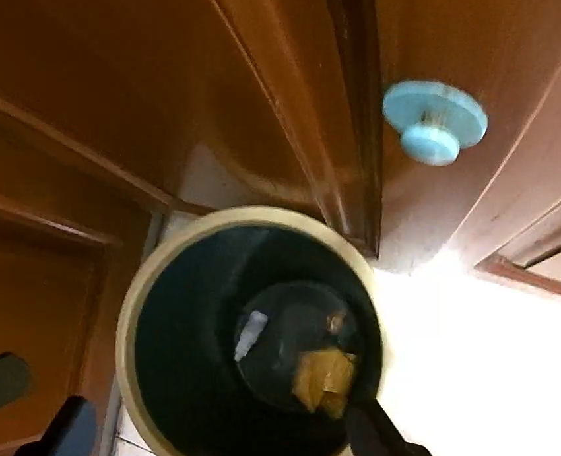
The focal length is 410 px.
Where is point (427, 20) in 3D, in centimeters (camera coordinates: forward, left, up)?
(8.8, -3.7, 5.2)

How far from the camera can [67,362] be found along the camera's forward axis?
1.472ft

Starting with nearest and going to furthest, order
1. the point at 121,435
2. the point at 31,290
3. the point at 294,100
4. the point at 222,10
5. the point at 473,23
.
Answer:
the point at 473,23
the point at 222,10
the point at 294,100
the point at 31,290
the point at 121,435

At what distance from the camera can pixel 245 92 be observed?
0.16m

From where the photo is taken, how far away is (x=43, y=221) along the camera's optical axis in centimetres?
37.7

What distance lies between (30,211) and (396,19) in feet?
1.25

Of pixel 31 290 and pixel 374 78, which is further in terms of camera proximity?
pixel 31 290

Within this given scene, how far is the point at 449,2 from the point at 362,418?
108 mm

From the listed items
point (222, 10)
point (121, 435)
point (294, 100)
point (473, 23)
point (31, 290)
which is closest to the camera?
point (473, 23)

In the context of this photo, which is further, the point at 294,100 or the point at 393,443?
the point at 294,100

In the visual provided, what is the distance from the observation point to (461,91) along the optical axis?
111 mm

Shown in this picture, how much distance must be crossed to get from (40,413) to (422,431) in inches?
19.11

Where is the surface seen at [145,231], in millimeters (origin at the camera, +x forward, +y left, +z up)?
(562, 190, -3)

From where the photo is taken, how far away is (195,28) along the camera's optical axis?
118 mm

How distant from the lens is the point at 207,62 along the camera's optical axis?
139mm

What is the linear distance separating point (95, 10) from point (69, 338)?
1.466ft

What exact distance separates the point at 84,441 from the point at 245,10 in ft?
0.41

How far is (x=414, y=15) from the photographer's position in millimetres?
88

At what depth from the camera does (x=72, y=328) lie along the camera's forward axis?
17.73 inches

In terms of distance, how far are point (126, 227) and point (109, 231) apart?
3.5 cm

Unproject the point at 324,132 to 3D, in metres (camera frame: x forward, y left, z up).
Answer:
(0.176, -0.020, 0.042)

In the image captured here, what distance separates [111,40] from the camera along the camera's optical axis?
0.13 metres

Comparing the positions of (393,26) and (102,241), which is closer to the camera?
(393,26)
